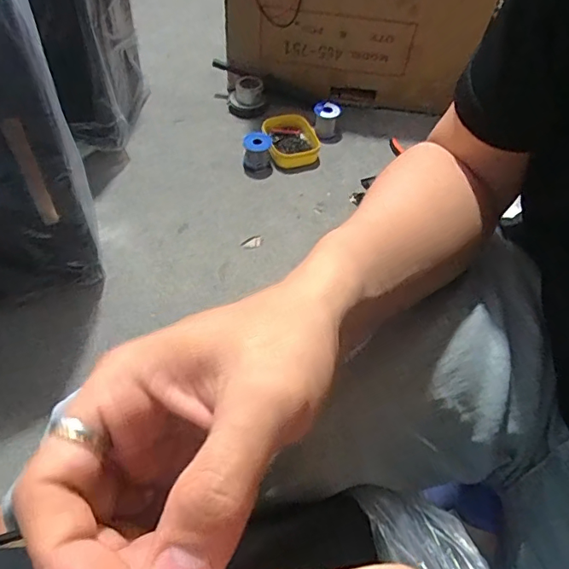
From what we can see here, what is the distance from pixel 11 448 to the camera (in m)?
0.745

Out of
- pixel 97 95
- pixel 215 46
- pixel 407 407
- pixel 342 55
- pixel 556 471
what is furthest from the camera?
pixel 215 46

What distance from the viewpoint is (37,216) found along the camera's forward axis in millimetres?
750

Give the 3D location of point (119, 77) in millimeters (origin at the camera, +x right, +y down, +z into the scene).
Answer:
(-379, -474, 1095)

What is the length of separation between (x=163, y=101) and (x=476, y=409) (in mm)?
1151

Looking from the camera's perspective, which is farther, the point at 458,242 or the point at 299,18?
the point at 299,18

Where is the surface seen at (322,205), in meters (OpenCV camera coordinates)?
(0.084, -0.175, 1.078)

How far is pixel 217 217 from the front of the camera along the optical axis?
1026 millimetres

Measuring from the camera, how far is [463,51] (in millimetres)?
1121

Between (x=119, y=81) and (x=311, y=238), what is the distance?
1.890 ft

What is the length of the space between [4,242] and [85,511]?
2.373ft

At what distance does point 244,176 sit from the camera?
1.112 meters

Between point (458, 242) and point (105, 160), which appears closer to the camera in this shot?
point (458, 242)

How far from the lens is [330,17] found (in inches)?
43.78

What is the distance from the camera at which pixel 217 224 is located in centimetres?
101.2

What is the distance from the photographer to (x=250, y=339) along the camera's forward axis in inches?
6.64

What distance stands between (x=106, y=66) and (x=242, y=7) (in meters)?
0.351

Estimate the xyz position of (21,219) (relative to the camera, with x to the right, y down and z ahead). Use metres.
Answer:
(-0.405, -0.100, 0.739)

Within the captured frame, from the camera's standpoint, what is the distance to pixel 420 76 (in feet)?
3.867

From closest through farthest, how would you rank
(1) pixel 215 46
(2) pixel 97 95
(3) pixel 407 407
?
(3) pixel 407 407 → (2) pixel 97 95 → (1) pixel 215 46

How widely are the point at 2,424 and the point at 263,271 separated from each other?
20.18 inches

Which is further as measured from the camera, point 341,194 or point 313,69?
point 313,69

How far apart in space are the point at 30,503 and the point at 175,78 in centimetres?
137.6
